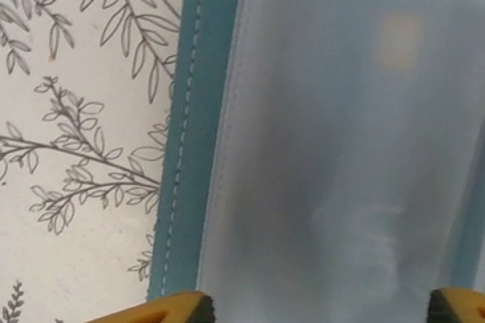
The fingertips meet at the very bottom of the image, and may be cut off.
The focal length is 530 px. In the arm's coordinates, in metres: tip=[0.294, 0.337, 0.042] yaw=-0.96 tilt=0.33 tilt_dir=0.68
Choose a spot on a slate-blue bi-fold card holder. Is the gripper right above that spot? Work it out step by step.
Slate-blue bi-fold card holder: pixel (404, 120)
Where the gripper would land: (324, 273)
Error right in the picture ≈ 0.018 m
Error up in the picture ≈ 0.033 m
Picture right, in the arm's axes = (cos(yaw), sin(yaw)) = (cos(-0.96), sin(-0.96)) = (0.574, -0.819)
Picture up, in the arm's axes = (-sin(yaw), cos(yaw)) = (0.819, 0.574)
Move = error right × picture right + error up × picture up = 0.018 × (0.574, -0.819) + 0.033 × (0.819, 0.574) = (0.037, 0.004) m
Target = tip + move = (0.294, 0.337) + (0.037, 0.004) = (0.331, 0.341) m
Distance to move = √(0.037² + 0.004²) = 0.037 m
Lined up (within 0.02 m)? 0.037 ≥ 0.02, so no
